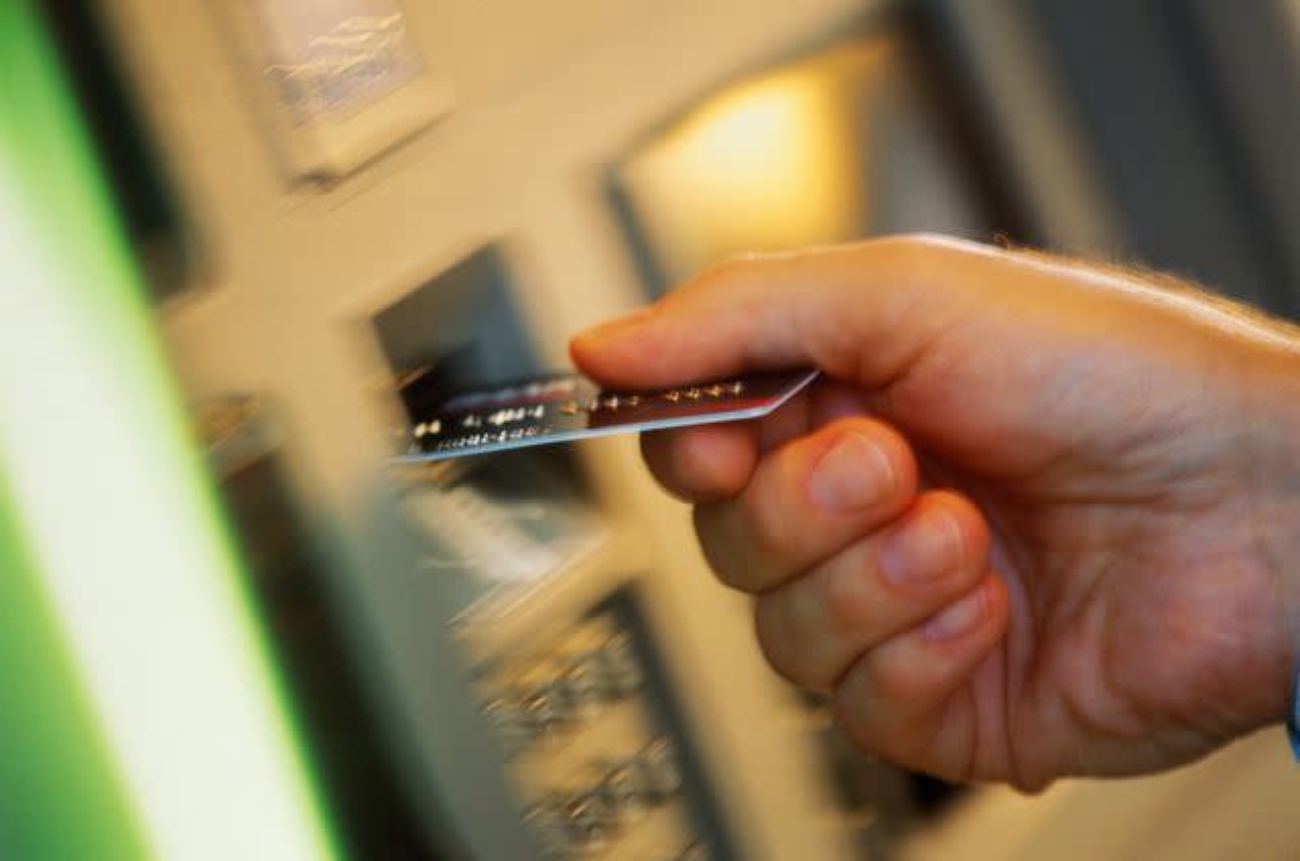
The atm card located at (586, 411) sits 46 cm from the camera.
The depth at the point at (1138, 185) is 67 cm.
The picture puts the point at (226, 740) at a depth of 43 cm.
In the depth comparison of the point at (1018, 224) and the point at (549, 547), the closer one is the point at (549, 547).
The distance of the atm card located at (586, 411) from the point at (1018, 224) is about 20 cm.
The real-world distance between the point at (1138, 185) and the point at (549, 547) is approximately 25 cm.
